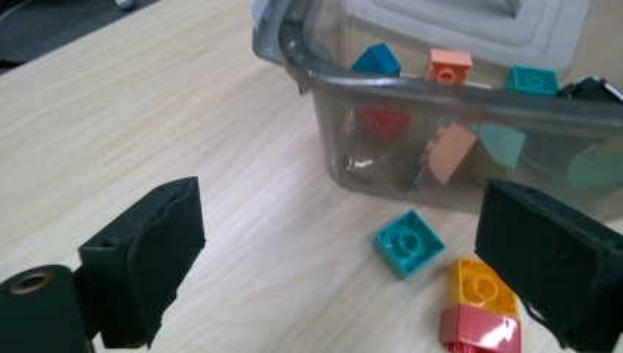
**Please verify whether the lens is less than 50 centimetres from the teal brick @ (409,243).**
Yes

**how far away is the yellow brick @ (481,286) from the camera in this shot
Answer in cm.**
About 19.3 centimetres

**What's the depth to the point at (378,278) (cm)?**
About 21.3 centimetres

**For this photo, is the red brick @ (481,330) or the point at (159,144) closer to the camera?**
The red brick @ (481,330)

**Estimate the camera's range to the point at (423,180). Answer in cm.**
About 20.4 centimetres

